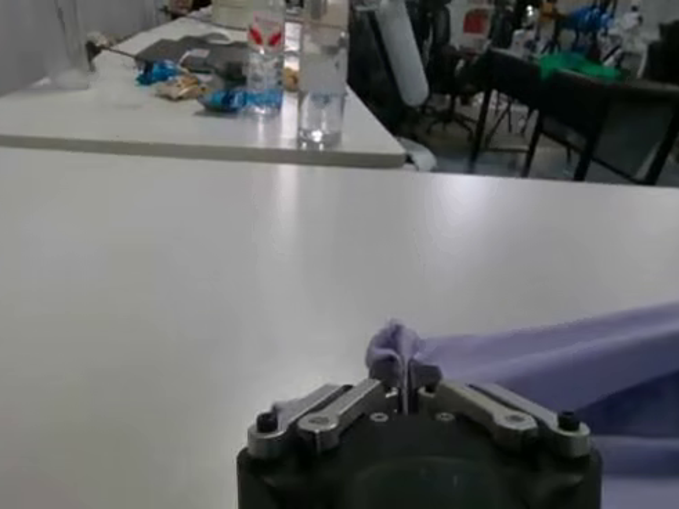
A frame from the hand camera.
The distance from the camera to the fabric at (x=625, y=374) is twenty-five centimetres.
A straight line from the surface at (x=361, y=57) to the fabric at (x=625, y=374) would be two hundred thirty-two centimetres long.
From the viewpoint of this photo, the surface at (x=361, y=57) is two hundred thirty-one centimetres away.
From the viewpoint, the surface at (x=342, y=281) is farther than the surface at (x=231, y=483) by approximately sixteen centimetres.
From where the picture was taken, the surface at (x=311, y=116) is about sixty-six centimetres away.
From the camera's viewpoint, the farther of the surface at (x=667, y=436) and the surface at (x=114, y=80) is the surface at (x=114, y=80).
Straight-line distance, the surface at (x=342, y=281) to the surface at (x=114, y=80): seventy-four centimetres.
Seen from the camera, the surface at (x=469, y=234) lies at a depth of forty-seven centimetres.
